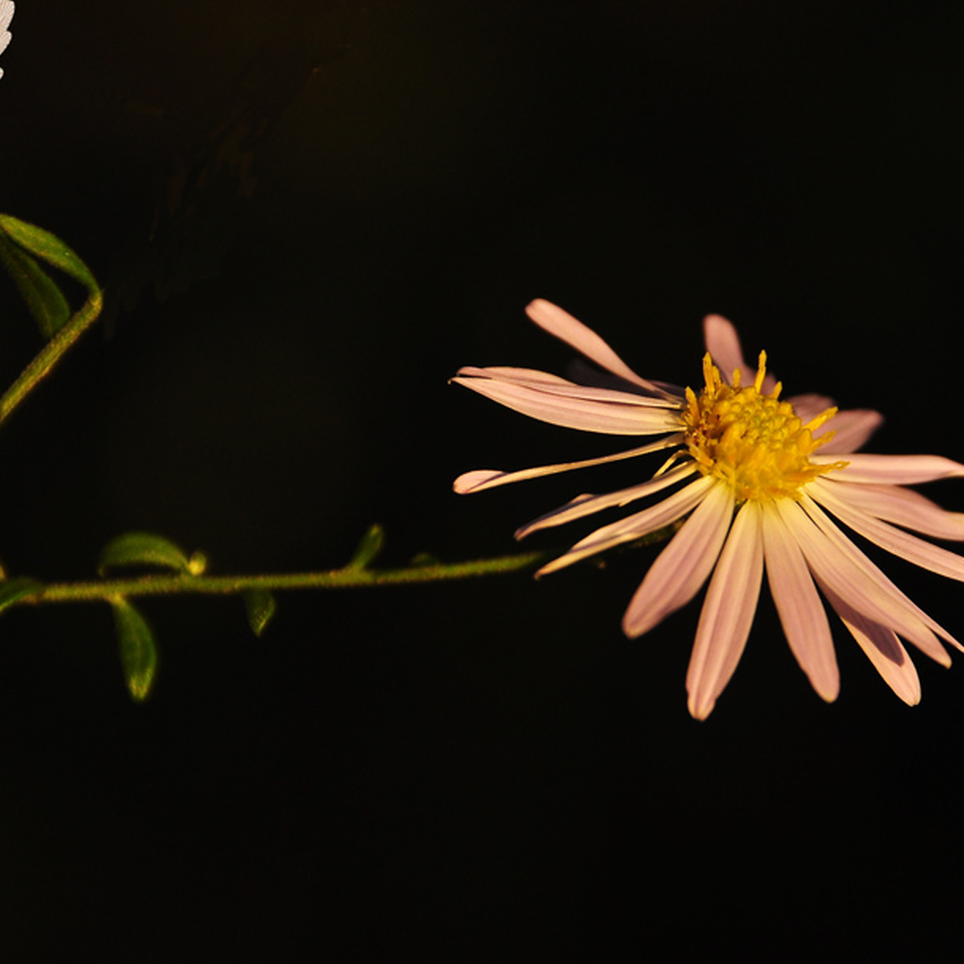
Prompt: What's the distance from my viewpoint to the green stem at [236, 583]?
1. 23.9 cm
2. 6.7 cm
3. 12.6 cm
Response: 2

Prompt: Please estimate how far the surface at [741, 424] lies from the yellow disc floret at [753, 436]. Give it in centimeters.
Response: 0.1 cm

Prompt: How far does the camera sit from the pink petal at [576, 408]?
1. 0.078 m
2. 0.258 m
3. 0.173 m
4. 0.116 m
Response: 1

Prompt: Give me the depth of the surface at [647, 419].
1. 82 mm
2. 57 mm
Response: 1

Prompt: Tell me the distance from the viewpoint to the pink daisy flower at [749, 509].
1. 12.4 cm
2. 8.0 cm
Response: 2

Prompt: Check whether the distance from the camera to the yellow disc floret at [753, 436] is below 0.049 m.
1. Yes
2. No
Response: 2

